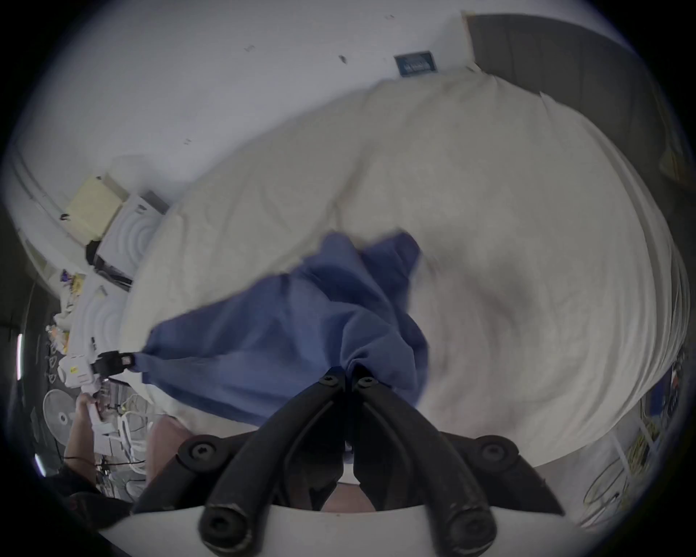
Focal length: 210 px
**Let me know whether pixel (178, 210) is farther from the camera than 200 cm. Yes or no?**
no

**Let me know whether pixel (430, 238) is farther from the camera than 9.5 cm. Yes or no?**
yes

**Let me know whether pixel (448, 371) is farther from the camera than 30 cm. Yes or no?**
no

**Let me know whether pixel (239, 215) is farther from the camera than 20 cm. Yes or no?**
yes

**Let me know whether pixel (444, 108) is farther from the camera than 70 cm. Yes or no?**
no

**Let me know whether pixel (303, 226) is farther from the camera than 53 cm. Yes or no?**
no

